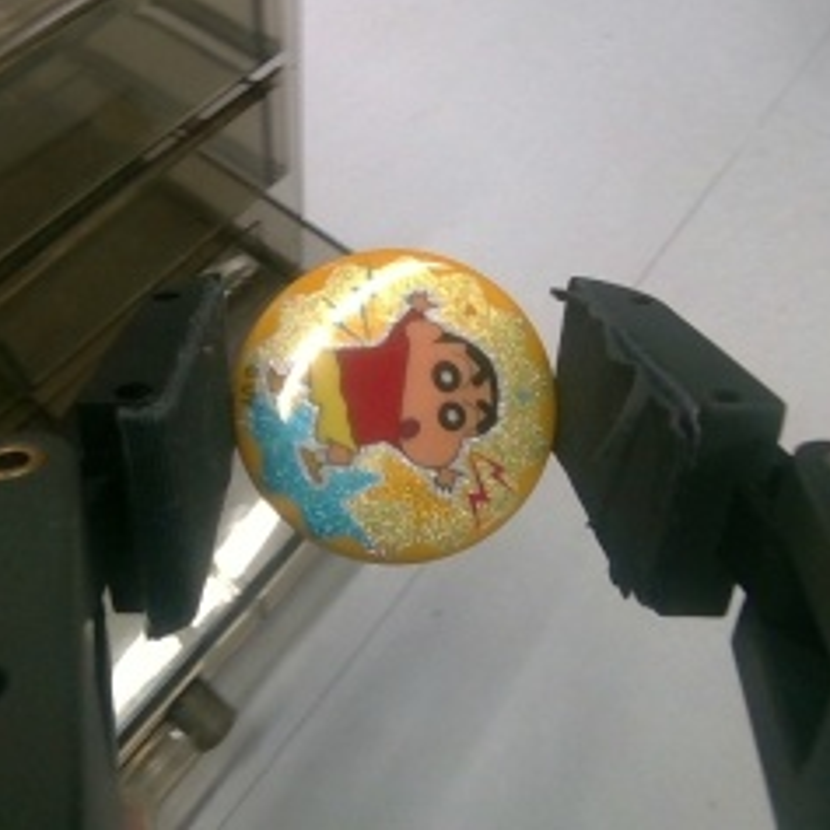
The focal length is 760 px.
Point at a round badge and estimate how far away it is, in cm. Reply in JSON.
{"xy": [390, 376], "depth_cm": 9.3}
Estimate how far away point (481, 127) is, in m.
0.244
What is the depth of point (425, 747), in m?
0.159
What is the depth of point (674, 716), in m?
0.163
